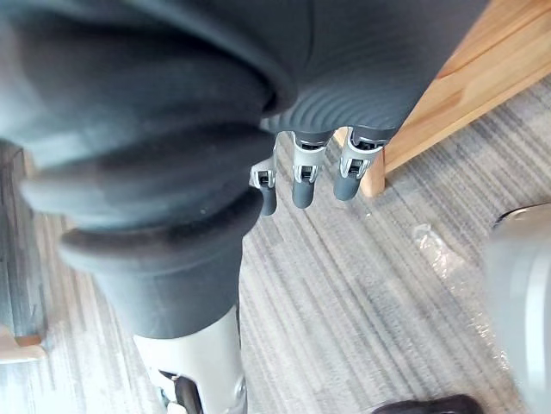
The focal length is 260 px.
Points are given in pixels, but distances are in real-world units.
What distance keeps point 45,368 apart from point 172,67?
1.221 m

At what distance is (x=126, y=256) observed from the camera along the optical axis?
0.057m

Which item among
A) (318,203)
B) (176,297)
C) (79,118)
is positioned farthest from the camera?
(318,203)

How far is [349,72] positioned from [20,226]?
139.8 cm

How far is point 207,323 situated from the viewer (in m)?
0.072

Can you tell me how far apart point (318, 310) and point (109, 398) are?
671 mm

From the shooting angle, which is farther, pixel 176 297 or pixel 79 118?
pixel 176 297

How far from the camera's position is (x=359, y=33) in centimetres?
5.4

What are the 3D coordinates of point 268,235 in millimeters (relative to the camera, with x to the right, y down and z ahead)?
(-3, 46, 643)

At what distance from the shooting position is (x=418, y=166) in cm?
54.7

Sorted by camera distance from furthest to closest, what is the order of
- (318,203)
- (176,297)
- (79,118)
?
(318,203) > (176,297) > (79,118)

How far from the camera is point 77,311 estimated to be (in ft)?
2.795

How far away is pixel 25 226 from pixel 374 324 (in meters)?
1.285

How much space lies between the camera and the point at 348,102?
2.95 inches

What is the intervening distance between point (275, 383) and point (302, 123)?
0.624m

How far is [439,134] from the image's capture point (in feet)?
1.551

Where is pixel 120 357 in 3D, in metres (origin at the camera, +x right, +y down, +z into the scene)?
(-0.433, 0.409, 0.755)

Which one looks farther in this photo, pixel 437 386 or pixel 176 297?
pixel 437 386

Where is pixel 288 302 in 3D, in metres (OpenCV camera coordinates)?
(0.044, 0.194, 0.592)

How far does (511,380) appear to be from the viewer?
1.421 feet

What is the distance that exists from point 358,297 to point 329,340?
0.360 feet

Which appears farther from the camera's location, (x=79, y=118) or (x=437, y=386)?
(x=437, y=386)

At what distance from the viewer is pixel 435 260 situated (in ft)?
1.660
